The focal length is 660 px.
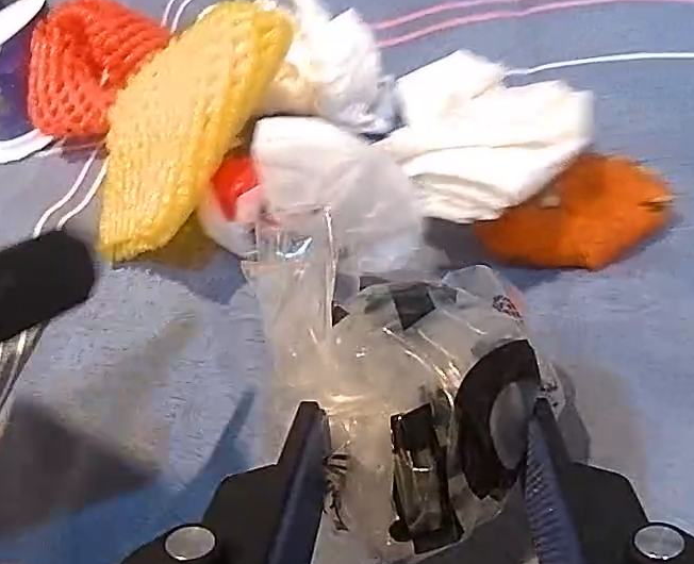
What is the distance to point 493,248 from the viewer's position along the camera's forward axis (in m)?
0.18

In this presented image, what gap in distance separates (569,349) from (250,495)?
106 mm

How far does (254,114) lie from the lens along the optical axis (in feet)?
0.64

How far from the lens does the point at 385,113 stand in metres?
0.22

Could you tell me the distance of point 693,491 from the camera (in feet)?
0.41

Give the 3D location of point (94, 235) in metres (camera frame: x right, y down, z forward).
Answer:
(-0.107, -0.019, 0.263)

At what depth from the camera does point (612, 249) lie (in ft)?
0.56

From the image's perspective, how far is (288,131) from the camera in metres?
0.17

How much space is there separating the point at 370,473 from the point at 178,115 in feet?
0.44

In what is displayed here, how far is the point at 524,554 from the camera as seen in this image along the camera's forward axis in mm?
132

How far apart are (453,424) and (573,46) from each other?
18.4 centimetres

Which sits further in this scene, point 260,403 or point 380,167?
point 260,403

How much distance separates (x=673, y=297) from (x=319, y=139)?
0.10 metres

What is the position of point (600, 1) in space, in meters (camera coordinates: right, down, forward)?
(0.104, -0.118, 0.243)

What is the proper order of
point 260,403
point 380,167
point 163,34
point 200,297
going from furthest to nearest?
1. point 163,34
2. point 200,297
3. point 260,403
4. point 380,167

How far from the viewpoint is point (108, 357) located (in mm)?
217

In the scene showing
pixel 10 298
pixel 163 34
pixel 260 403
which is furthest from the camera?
pixel 163 34

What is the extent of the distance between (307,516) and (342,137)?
4.00 inches

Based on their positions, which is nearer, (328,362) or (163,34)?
(328,362)

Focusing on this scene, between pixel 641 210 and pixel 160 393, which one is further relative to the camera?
pixel 160 393

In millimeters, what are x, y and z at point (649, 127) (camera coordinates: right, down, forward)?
(101, -52, 200)

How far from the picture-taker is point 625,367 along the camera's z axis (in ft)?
0.51

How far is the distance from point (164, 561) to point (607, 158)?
165 mm
